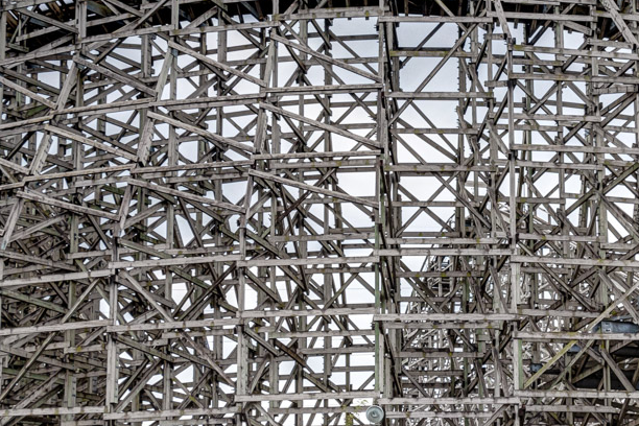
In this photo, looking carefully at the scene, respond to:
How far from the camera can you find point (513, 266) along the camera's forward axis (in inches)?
1149

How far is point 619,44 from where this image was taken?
33.0 metres

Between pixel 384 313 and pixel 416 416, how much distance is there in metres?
2.96

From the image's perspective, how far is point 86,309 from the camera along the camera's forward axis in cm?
3343

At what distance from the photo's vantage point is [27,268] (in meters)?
35.6

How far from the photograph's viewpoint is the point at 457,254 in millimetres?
29388

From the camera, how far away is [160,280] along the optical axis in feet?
118

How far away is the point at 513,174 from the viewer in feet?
99.2

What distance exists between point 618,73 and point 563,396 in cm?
899

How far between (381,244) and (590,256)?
536 centimetres

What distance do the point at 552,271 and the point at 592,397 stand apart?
18.8 ft

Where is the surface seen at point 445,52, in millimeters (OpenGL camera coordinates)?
(3009, 3835, -33183)

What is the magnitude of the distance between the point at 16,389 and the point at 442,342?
13.0 m

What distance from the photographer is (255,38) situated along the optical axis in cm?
3466

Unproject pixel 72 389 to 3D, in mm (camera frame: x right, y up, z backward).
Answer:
(-5797, -4177, -33709)

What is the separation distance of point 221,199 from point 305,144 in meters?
2.35

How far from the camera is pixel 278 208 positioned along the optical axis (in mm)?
31797

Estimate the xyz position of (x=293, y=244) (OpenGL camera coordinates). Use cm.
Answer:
(-59, -75, -3330)

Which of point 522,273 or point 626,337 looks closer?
point 626,337

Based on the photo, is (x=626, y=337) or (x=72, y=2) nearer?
(x=626, y=337)

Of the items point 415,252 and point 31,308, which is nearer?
point 415,252
